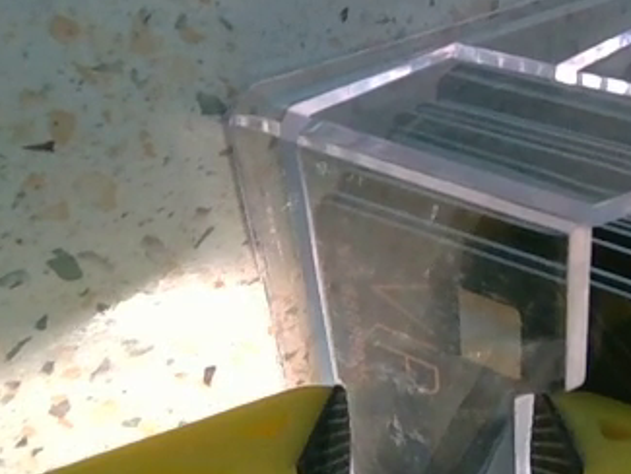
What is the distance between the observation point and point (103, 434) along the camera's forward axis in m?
0.115

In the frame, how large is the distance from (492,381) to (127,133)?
2.08 inches

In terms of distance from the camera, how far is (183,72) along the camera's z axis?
3.70 inches

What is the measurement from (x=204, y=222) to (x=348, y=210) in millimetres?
23

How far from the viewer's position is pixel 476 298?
0.085 m

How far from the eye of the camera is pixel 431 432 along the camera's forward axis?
102mm

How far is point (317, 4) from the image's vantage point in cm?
9.7

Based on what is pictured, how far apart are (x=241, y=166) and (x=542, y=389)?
1.87 inches

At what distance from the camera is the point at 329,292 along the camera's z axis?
10.3 cm

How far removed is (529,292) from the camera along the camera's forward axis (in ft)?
0.259

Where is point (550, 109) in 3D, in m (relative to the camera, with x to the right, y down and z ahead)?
(0.029, -0.015, 0.089)

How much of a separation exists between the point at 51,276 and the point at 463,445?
56mm

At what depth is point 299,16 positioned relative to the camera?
9.7cm

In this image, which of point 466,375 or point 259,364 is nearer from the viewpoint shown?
point 466,375

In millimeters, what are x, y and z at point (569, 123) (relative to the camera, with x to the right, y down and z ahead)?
(30, -13, 85)

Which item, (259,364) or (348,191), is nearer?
(348,191)

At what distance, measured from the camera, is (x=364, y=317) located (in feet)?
0.329

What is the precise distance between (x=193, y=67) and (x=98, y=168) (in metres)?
0.017

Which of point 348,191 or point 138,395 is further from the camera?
point 138,395

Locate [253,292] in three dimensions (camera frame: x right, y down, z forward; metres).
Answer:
(-0.009, 0.008, 0.115)
